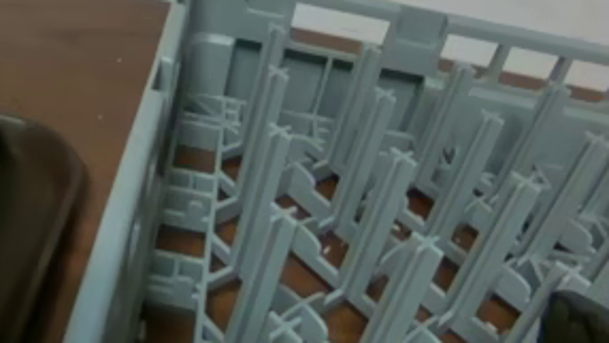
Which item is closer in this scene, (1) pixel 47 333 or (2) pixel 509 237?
(1) pixel 47 333

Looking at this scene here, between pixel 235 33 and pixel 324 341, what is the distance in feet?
0.587

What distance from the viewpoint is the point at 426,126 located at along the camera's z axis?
43.1cm

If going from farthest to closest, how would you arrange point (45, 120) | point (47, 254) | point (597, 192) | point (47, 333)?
point (597, 192) → point (45, 120) → point (47, 254) → point (47, 333)

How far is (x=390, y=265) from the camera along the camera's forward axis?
1.164ft

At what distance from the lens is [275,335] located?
20.7cm

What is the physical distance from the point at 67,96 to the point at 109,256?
0.265m

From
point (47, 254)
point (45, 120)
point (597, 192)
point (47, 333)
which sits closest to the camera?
point (47, 333)

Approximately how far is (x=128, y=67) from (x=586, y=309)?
16.72 inches

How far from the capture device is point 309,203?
389 mm

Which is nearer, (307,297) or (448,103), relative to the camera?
(307,297)

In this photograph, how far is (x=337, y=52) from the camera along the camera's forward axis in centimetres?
42.0

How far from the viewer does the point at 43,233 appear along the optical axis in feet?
1.064

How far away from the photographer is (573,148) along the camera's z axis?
43.8cm

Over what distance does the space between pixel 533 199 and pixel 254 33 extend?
17.3cm

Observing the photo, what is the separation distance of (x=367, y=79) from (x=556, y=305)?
32.1 centimetres

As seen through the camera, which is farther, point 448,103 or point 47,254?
point 448,103

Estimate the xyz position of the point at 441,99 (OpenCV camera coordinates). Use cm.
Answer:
(7.8, -4.3, 41.7)

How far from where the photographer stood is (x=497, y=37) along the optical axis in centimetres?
41.4

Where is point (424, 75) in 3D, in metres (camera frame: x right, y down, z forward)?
(0.068, -0.057, 0.417)

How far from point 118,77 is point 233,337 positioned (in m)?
0.244

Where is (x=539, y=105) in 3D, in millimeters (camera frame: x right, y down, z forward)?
(131, -39, 418)

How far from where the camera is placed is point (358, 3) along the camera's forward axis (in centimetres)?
39.9
